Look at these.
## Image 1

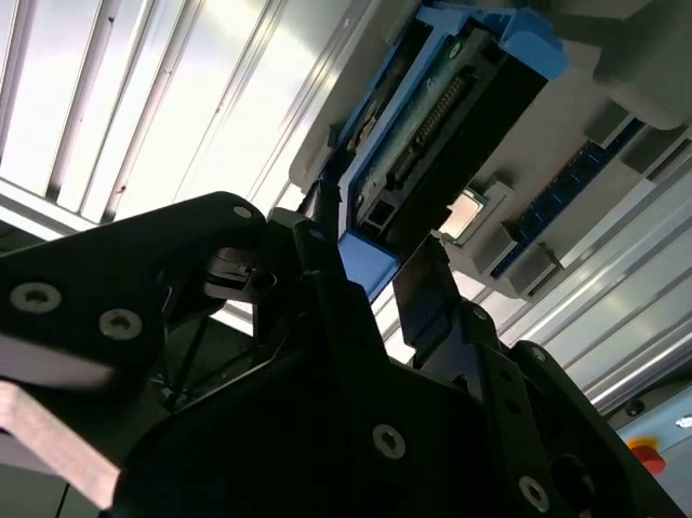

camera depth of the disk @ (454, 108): 12.2 cm
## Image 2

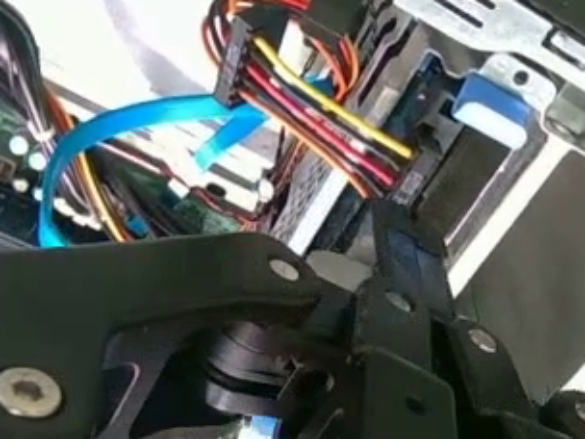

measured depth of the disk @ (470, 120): 16.6 cm
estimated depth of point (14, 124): 33.2 cm
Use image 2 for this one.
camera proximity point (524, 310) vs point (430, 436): Point (430, 436)
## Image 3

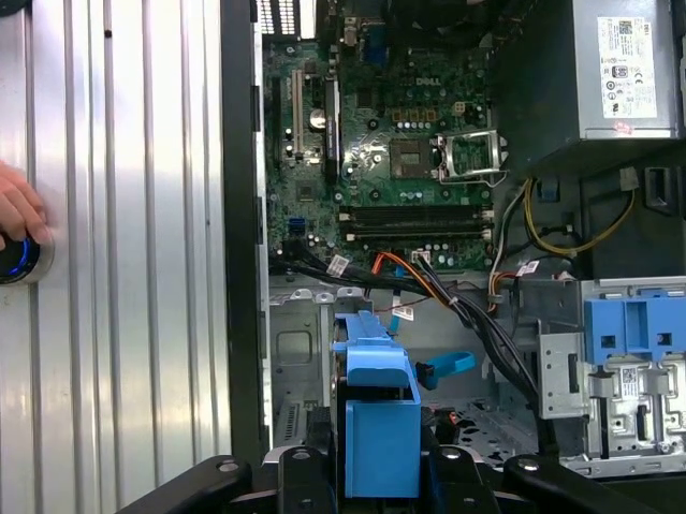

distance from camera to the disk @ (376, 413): 11.7 cm
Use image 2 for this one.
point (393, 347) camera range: 11.0 cm
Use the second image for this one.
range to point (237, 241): 11.7 cm
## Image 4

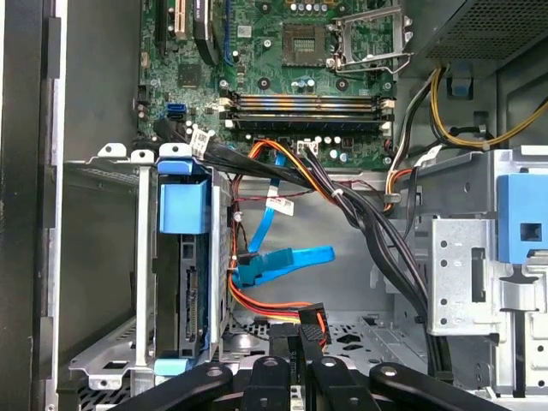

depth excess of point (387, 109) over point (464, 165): 10.6 cm
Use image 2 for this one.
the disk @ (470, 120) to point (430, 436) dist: 9.7 cm
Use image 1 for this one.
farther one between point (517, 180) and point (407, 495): Point (517, 180)
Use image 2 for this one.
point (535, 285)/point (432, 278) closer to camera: Point (432, 278)
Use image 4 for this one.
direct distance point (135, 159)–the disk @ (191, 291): 7.7 cm
